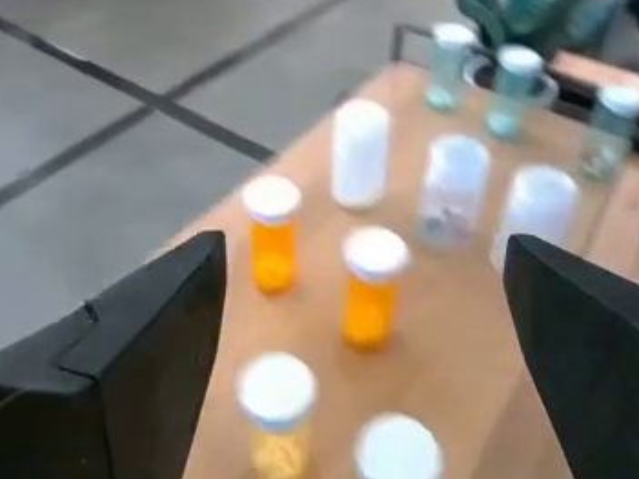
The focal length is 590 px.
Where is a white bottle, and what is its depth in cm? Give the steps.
Location: (363, 117)
Opposite edges: (357, 209), (362, 101)
Span in the image = √((362 - 357)² + (209 - 101)²) = 108 px
Physical span ≈ 6.8 cm
Depth = focal length · physical span / span in the image = 590 · 6.8 / 108 = 37.1 cm
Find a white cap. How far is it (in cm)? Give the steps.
Location: (399, 454)
Opposite edges: (357, 448), (437, 448)
Span in the image = 437 - 357 = 80 px
Physical span ≈ 2.6 cm
Depth = focal length · physical span / span in the image = 590 · 2.6 / 80 = 19.2 cm
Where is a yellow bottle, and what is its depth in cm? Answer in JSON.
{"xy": [270, 192], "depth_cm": 28.5}
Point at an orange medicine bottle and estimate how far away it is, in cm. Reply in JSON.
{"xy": [375, 248], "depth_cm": 25.8}
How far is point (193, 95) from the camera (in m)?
2.294
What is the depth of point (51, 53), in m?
2.521
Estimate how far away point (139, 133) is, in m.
2.093
